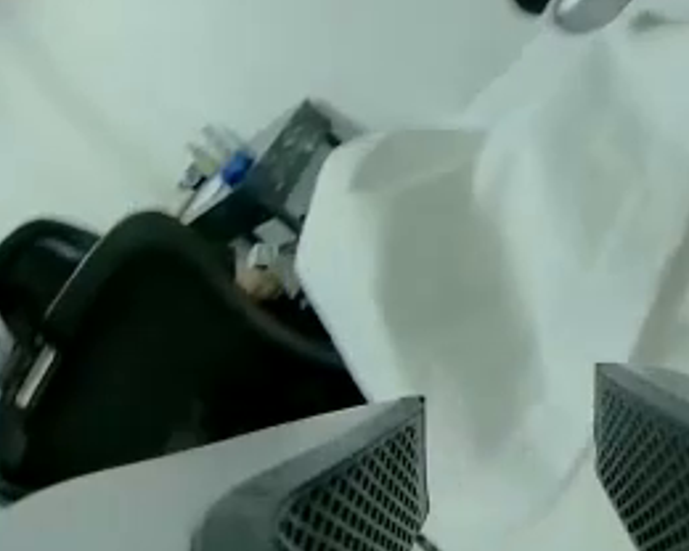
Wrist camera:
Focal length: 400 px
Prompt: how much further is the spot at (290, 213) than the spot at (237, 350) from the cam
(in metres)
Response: 0.60 meters

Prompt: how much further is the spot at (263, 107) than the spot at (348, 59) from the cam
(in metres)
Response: 0.30 meters

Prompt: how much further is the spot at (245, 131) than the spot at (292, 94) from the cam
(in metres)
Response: 0.24 meters

